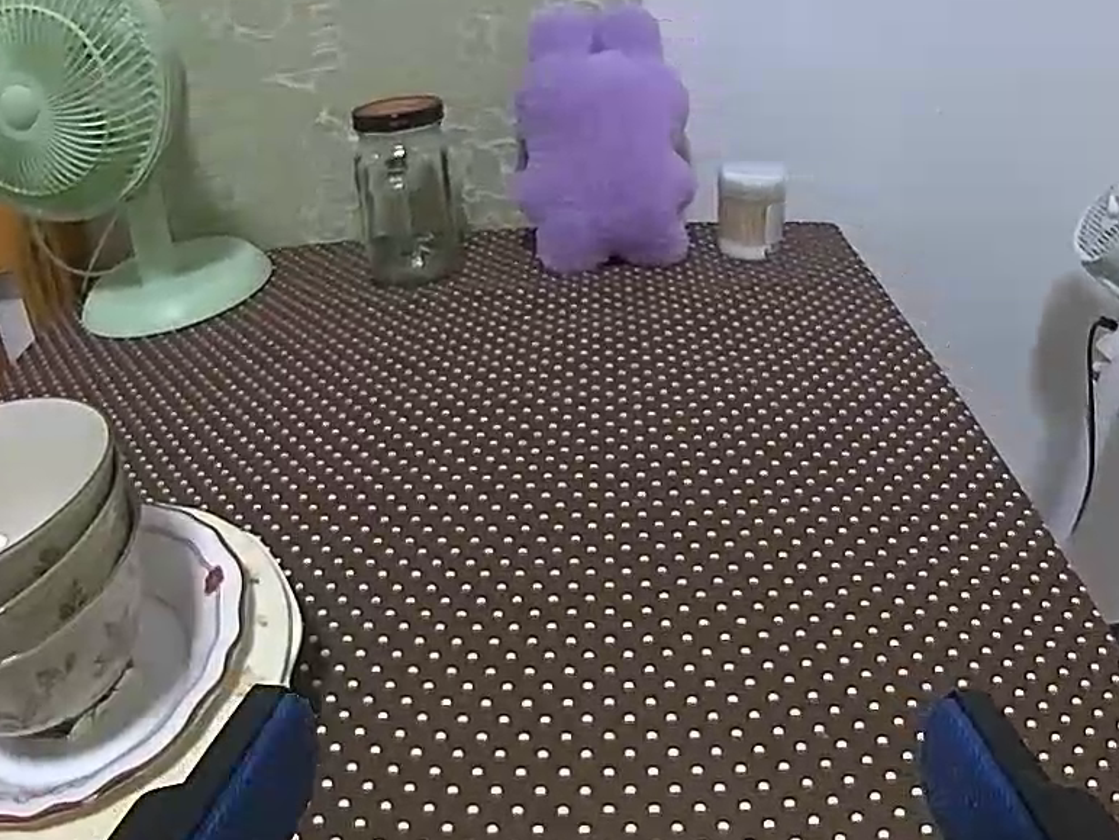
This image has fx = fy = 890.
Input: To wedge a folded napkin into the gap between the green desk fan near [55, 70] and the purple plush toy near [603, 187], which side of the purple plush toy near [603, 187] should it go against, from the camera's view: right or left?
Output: left
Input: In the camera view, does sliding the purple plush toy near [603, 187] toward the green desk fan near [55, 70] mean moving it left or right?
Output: left
